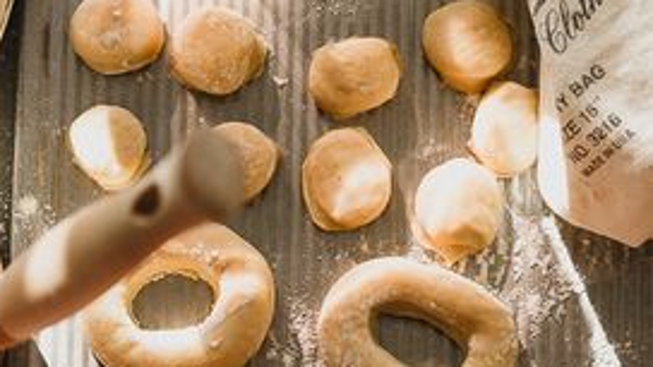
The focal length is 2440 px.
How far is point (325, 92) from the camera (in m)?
0.990
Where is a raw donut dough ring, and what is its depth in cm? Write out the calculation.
Location: (430, 308)
Edge pixels: (320, 317), (514, 361)
Size in the image = sqrt((514 - 320)**2 + (361 - 317)**2) = 199 px
Real size ~ 8.0 cm
Distance = focal length * real size / size in the image = 2440 * 8.0 / 199 = 98.1 cm
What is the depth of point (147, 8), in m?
0.993
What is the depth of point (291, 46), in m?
1.007
